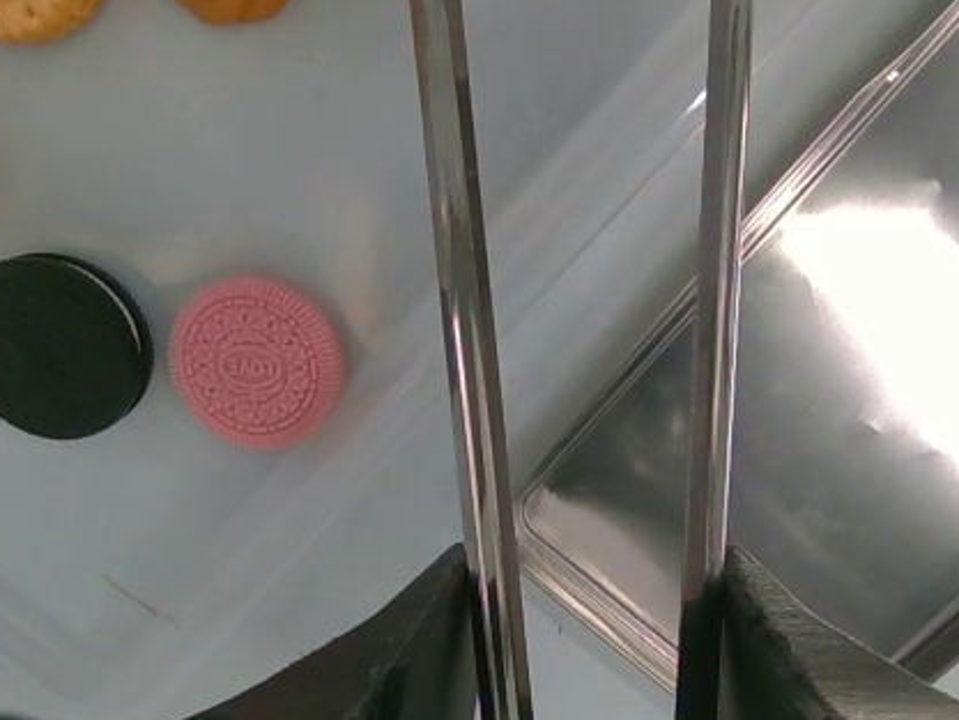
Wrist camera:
If this photo were rotated 180 degrees, which side of the round pink embossed cookie seen at (258, 371) would the round black sandwich cookie seen at (54, 348) be on: left or right?
Answer: right
If you traced a finger across the picture starting from its right side, would it hit the round pink embossed cookie seen at (258, 371) after the round black sandwich cookie seen at (54, 348)?
Answer: no
